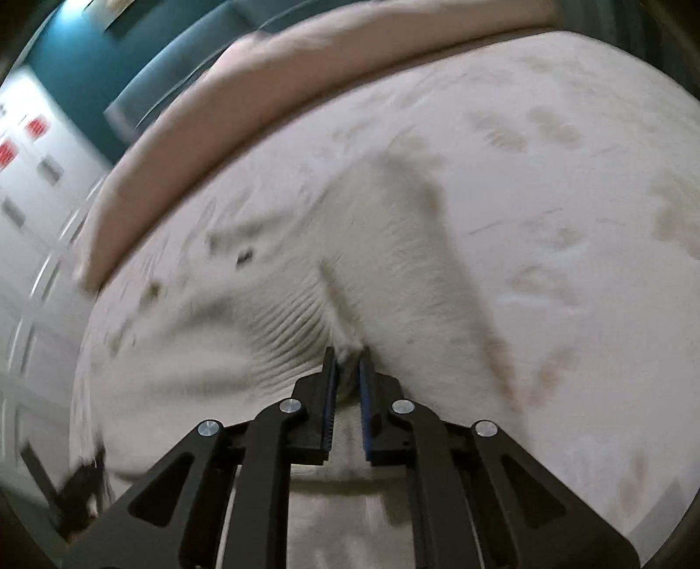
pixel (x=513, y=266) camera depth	13.1 cm
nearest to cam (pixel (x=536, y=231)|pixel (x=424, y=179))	pixel (x=536, y=231)
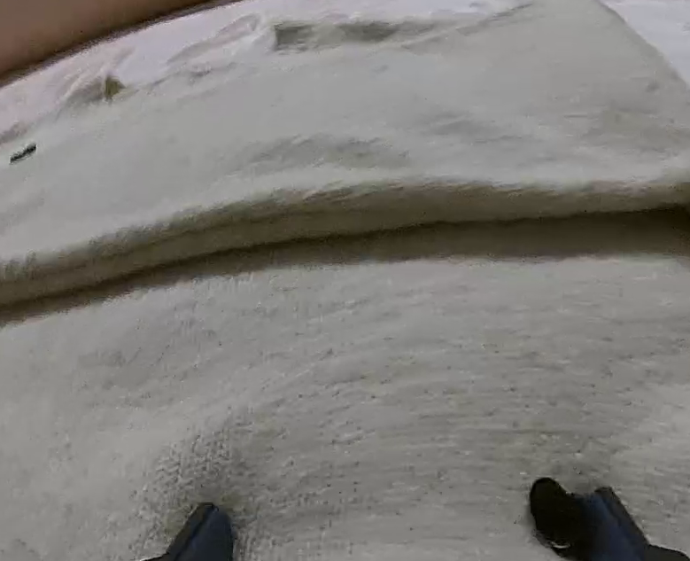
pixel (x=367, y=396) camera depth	13.3 cm
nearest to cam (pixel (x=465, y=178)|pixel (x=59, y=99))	pixel (x=465, y=178)
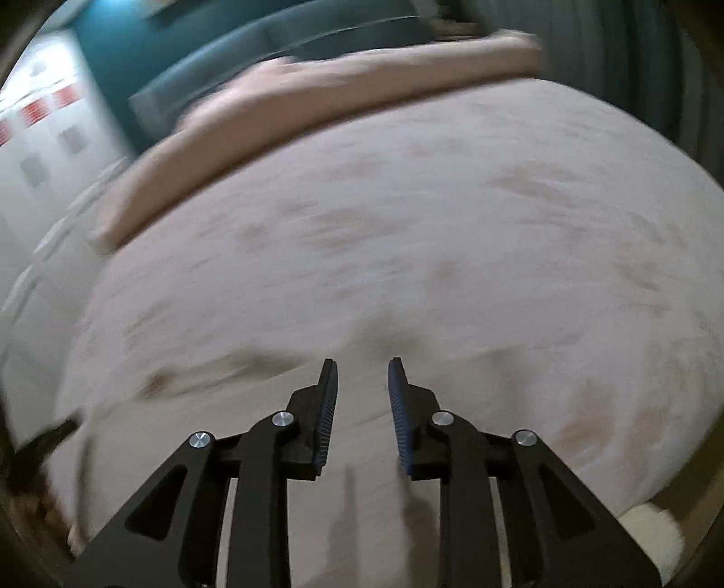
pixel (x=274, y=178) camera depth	53.5 cm
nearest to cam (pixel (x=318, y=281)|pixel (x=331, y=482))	pixel (x=331, y=482)
